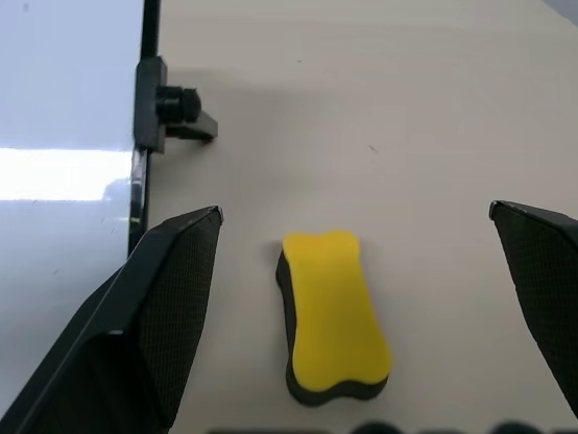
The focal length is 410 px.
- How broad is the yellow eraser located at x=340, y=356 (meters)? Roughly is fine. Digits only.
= 0.03
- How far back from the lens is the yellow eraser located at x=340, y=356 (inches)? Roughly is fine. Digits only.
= 6
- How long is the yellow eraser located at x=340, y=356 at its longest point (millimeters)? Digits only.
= 64
